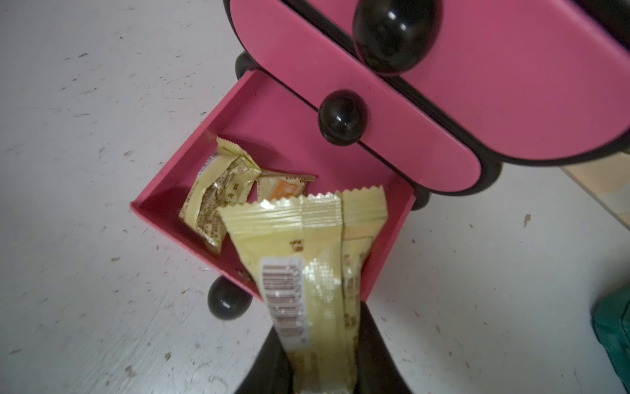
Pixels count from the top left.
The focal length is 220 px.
Out of the spot at pixel (533, 338) and the pale yellow packet located at (306, 259), the one further from the camera is the spot at pixel (533, 338).
In the comparison between the spot at pixel (367, 118) and the spot at pixel (228, 362), the closer to the camera is the spot at pixel (367, 118).
From where the picture was taken, the spot at pixel (339, 268) is about 63 millimeters away.
